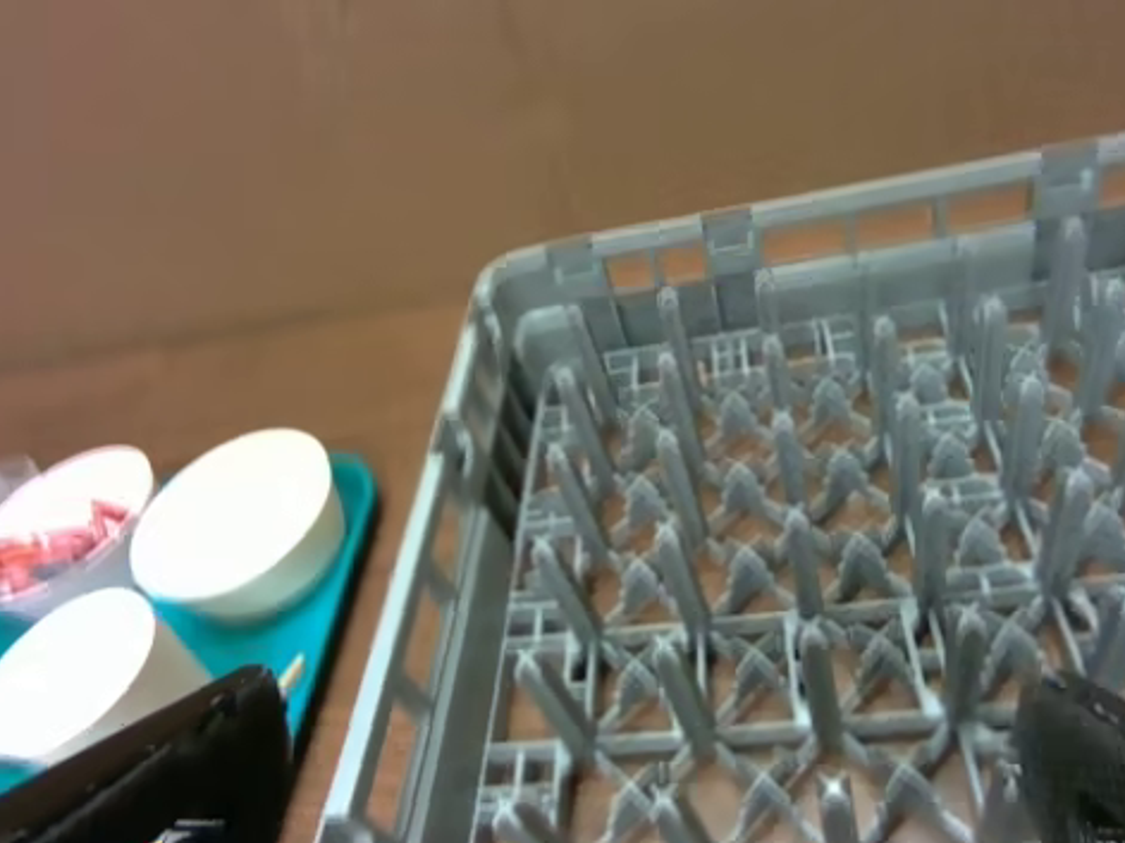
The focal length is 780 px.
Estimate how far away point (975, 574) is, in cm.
35.2
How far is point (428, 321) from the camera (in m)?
0.636
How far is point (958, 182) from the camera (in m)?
0.429
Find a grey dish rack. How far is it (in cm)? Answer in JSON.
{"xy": [906, 440], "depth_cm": 34.4}
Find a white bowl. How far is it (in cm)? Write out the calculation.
Pixel: (242, 524)
Edge pixels: (137, 583), (333, 485)
Size in the image = √((333 - 137)² + (583 - 485)²) = 219 px
Physical size ≈ 11.6 cm
Distance = focal length × physical size / size in the image = 780 × 11.6 / 219 = 41.3 cm
